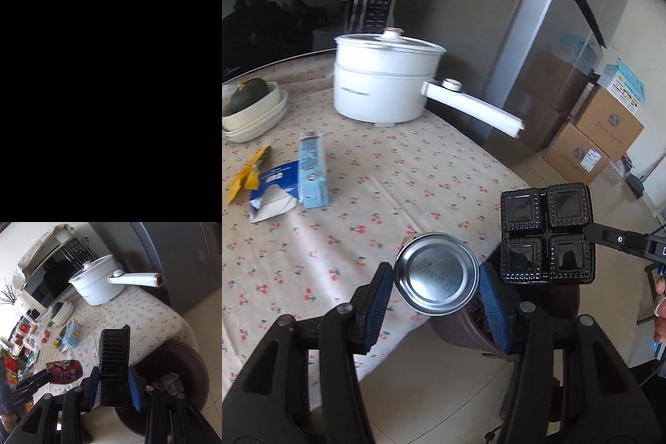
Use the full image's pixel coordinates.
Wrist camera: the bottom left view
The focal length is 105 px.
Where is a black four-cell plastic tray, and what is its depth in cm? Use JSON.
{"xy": [114, 358], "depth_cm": 11.8}
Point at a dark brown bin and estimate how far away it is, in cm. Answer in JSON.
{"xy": [181, 358], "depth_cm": 25.3}
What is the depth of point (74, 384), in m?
0.292
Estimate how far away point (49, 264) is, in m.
0.389
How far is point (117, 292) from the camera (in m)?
0.422
